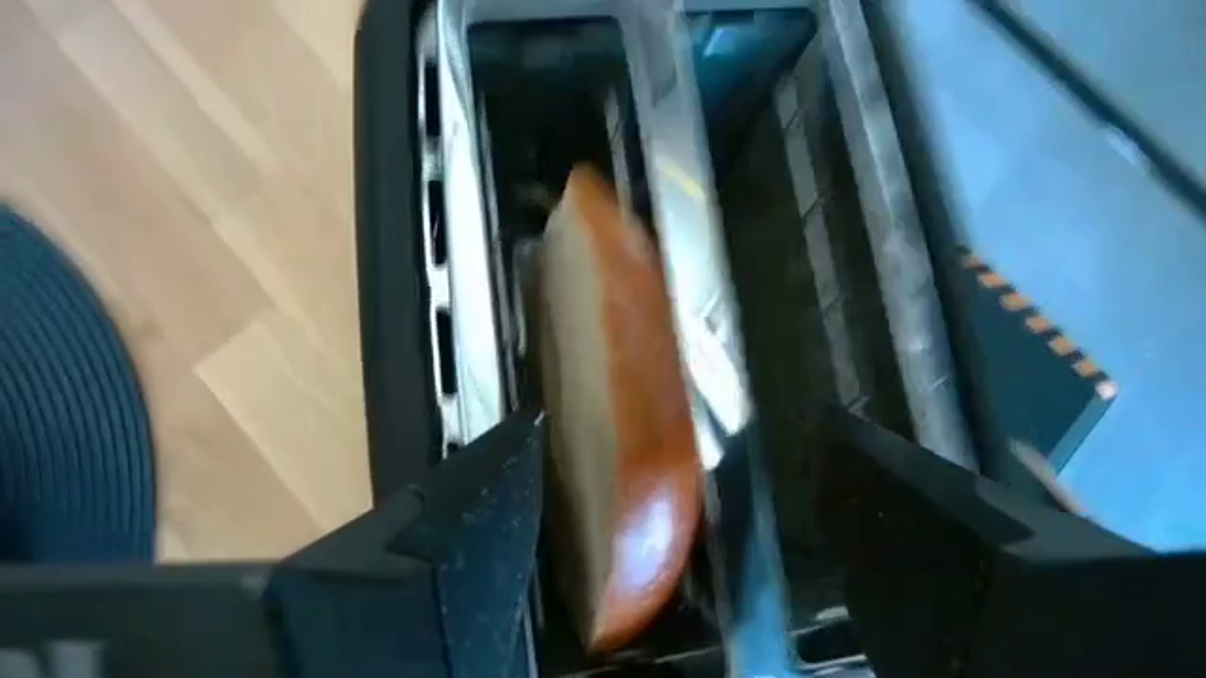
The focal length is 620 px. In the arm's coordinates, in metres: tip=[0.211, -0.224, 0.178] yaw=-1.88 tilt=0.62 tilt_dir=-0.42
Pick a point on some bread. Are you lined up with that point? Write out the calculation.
Bread: pixel (620, 473)
Where the gripper would land, going straight down: (652, 446)
Offset right in the picture ≈ -0.006 m
Offset up in the picture ≈ -0.005 m
Picture right, in the arm's axes = (cos(yaw), sin(yaw)) = (cos(-1.88), sin(-1.88)) = (-0.304, -0.953)
Picture up, in the arm's axes = (-sin(yaw), cos(yaw)) = (0.953, -0.304)
Move = offset right * picture right + offset up * picture up = -0.006 * (-0.304, -0.953) + (-0.005) * (0.953, -0.304) = (-0.003, 0.007) m
Target = tip + move = (0.211, -0.224) + (-0.003, 0.007) = (0.208, -0.217) m
Distance to move = sqrt((-0.003)^2 + 0.007^2) = 0.008 m
Lined up (within 0.02 m)? 0.008 < 0.02, so yes
